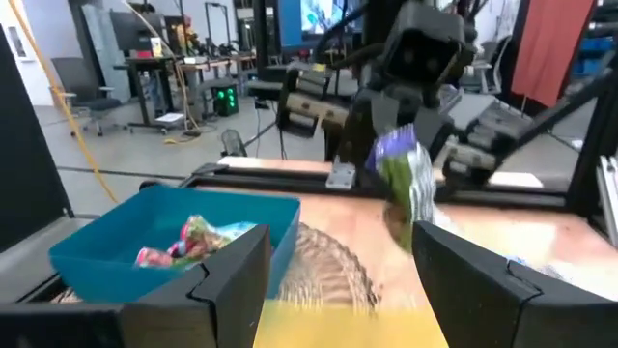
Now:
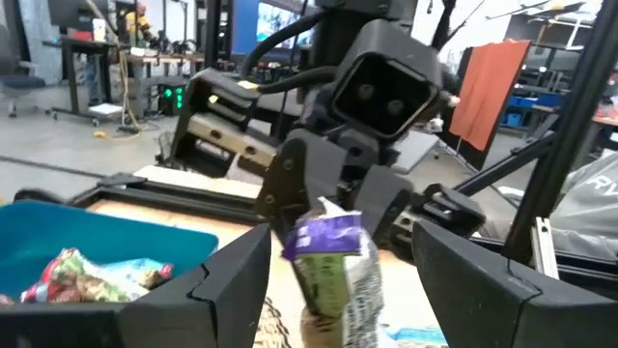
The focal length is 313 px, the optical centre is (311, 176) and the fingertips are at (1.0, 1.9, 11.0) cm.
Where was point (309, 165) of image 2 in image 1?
[374, 115]
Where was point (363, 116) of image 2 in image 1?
[408, 74]
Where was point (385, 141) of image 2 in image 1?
[428, 91]
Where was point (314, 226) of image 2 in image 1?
[385, 141]
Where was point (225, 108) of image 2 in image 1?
[308, 86]
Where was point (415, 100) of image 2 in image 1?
[447, 56]
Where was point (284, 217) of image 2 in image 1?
[361, 156]
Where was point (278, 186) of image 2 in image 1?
[354, 134]
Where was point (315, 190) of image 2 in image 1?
[382, 131]
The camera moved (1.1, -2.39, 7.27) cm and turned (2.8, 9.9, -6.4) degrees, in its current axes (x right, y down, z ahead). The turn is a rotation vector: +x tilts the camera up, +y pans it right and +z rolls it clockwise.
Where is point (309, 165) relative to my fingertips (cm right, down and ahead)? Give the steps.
Same point in image 1: (374, 115)
Lens distortion: small
Corrected for the turn = (374, 115) rotated by (-2.8, -9.9, 6.4) degrees = (324, 136)
Parallax in y = 136 - 165 = -29 px
Pixels from centre = 136 - 176 = -40 px
Depth = (focal length * move down - pixels from centre * move ahead) / parallax = (313 * (-2.39) - (-40) * 7.27) / (-29) = (-748.07 - (-290.8)) / (-29) = -457.27 / (-29) = 15.8 cm
Right of the camera = (x - centre x) * depth / focal length = (309 - 311) * 15.8 / 313 = -0.1 cm
Down from the camera = (y - centre y) * depth / focal length = (165 - 176) * 15.8 / 313 = -0.6 cm
From the fingertips = (right, down, depth) - fingertips = (-0.1, -0.6, 15.8) - (1.0, 1.9, 11.0) = (-1.1, -2.5, 4.8) cm
Is that point where the fingertips would close? no
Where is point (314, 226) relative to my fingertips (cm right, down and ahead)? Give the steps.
Same point in image 1: (385, 141)
Lens distortion: small
Corrected for the turn = (385, 141) rotated by (-2.8, -9.9, 6.4) degrees = (332, 162)
Parallax in y = 162 - 226 = -64 px
Pixels from centre = 162 - 176 = -14 px
Depth = (focal length * move down - pixels from centre * move ahead) / parallax = (313 * (-2.39) - (-14) * 7.27) / (-64) = (-748.07 - (-101.78)) / (-64) = -646.29 / (-64) = 10.1 cm
Right of the camera = (x - centre x) * depth / focal length = (314 - 311) * 10.1 / 313 = 0.1 cm
Down from the camera = (y - centre y) * depth / focal length = (226 - 176) * 10.1 / 313 = 1.6 cm
From the fingertips = (right, down, depth) - fingertips = (0.1, 1.6, 10.1) - (1.0, 1.9, 11.0) = (-0.9, -0.3, -0.9) cm
Is that point where the fingertips would close? yes
